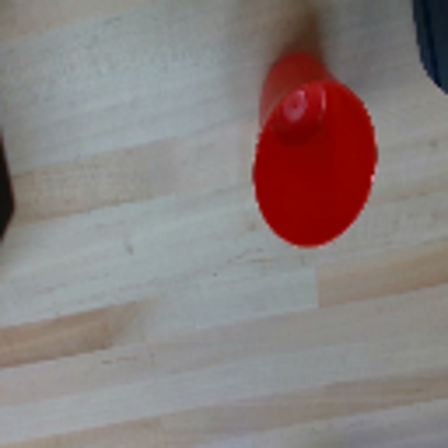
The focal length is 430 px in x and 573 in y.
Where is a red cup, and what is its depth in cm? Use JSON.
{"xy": [316, 169], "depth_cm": 32.2}
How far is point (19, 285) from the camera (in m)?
0.39
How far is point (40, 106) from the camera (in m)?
0.34
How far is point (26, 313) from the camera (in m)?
0.40
